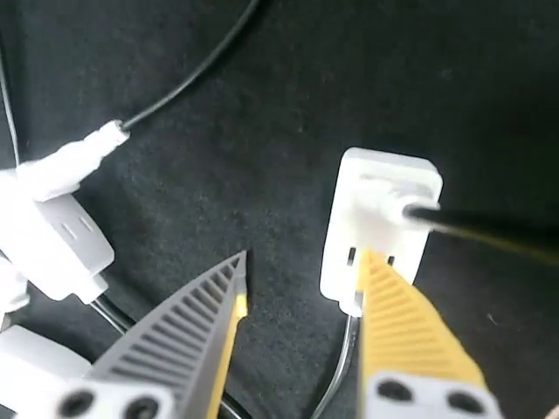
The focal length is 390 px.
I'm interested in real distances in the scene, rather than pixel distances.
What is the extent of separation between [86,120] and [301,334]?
12.1cm

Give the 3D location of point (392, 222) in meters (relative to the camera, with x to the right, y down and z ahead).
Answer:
(0.036, 0.004, 0.123)

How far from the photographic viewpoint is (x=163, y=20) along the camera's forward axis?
138 millimetres

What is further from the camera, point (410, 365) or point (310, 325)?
point (310, 325)

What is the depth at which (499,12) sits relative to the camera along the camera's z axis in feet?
0.380

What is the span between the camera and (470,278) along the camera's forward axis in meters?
0.139

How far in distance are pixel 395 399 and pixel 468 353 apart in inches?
3.47

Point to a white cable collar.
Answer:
(82,157)

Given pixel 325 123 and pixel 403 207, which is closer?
pixel 403 207

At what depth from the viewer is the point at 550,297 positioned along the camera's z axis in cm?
13.5

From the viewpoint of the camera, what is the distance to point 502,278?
0.137 metres

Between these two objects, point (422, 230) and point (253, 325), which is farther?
point (253, 325)

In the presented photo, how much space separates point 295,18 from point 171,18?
4.4 cm

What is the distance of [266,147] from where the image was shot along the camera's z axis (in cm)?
14.3

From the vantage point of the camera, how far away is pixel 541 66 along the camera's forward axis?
4.62 inches

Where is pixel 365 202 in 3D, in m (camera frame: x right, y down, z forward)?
(0.028, -0.002, 0.127)

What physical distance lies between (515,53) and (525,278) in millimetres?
73

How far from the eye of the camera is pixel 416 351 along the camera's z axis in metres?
0.087

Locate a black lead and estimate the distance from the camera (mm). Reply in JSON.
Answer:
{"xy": [192, 78], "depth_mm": 142}

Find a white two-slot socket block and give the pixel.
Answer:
(384, 205)
